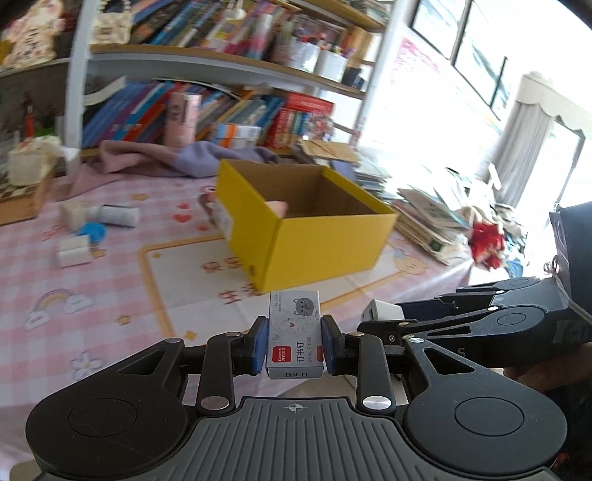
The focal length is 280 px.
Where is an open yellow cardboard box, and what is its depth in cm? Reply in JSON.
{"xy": [322, 252], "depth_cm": 39.3}
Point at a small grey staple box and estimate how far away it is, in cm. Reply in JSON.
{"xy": [294, 326], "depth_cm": 13.2}
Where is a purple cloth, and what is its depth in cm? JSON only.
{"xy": [167, 159], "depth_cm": 58.1}
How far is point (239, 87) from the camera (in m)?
0.81
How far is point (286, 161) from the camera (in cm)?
88.9
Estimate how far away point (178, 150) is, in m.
0.60
